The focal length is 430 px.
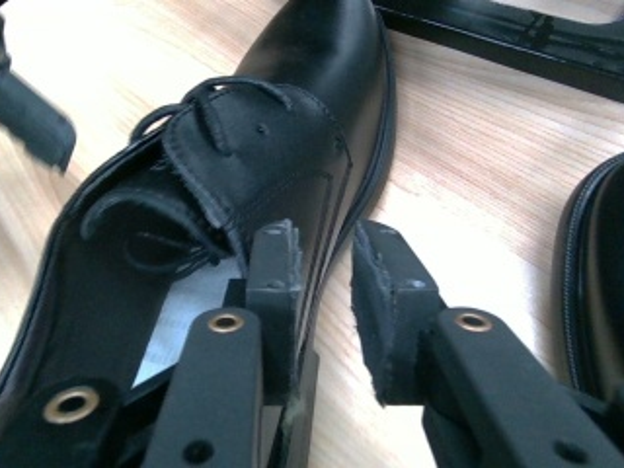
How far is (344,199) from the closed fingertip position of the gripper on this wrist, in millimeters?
60

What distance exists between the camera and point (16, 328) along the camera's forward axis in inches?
8.97

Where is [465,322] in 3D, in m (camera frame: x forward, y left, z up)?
(0.073, -0.026, -0.015)

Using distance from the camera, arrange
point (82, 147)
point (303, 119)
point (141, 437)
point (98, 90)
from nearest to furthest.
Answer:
point (141, 437) → point (303, 119) → point (82, 147) → point (98, 90)

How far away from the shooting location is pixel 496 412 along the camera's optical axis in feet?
0.176

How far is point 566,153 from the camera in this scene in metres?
0.201

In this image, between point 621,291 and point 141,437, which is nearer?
point 141,437

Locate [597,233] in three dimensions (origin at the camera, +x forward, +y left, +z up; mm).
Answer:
(145, -94, 0)

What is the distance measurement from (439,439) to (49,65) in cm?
40.0

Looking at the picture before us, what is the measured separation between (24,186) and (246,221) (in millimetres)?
263

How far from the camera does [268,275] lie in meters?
0.077

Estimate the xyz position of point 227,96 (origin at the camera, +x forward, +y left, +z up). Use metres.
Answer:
(0.115, 0.023, 0.038)

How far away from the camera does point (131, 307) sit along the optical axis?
0.548ft

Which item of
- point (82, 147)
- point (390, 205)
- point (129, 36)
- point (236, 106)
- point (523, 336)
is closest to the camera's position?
point (236, 106)

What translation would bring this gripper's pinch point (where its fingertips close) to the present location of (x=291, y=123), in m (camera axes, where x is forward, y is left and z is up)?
(0.017, 0.009, 0.040)

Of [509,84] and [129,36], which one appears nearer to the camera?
[509,84]

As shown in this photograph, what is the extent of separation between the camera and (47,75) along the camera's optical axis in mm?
333

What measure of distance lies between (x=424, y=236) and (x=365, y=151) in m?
0.048

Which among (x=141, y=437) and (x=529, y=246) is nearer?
(x=141, y=437)

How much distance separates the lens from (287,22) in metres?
0.209

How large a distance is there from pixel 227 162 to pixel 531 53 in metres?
0.191

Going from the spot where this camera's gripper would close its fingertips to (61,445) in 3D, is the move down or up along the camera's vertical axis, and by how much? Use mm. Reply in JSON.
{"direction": "down", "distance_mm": 19}

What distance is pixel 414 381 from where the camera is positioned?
3.18 inches

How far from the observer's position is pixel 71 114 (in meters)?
0.302

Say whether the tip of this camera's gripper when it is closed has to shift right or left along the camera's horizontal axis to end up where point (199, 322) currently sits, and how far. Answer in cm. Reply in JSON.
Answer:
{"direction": "left", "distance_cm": 2.1}

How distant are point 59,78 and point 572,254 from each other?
1.198ft

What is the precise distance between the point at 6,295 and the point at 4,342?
1.16 inches
